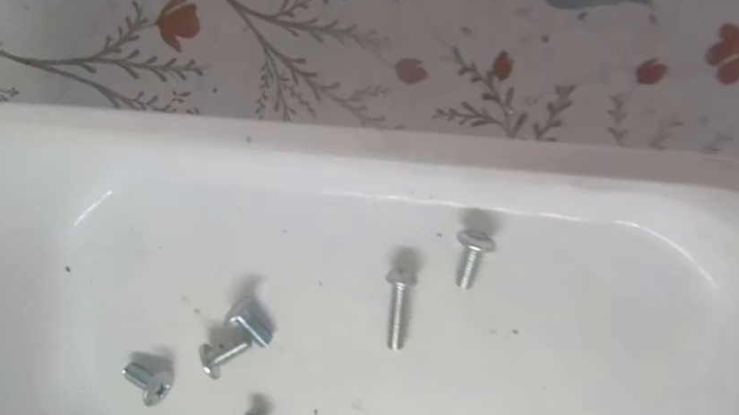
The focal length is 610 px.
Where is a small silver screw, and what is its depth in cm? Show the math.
Location: (401, 278)
Opposite edges: (388, 342), (403, 269)
Apparent size = sqrt((403 - 388)^2 + (342 - 269)^2) = 75 px
Actual size: about 2.2 cm
Distance = focal length * actual size / apparent size = 610 * 2.2 / 75 = 17.9 cm
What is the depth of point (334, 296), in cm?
19.5
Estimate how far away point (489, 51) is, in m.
0.184
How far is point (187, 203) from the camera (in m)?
0.203
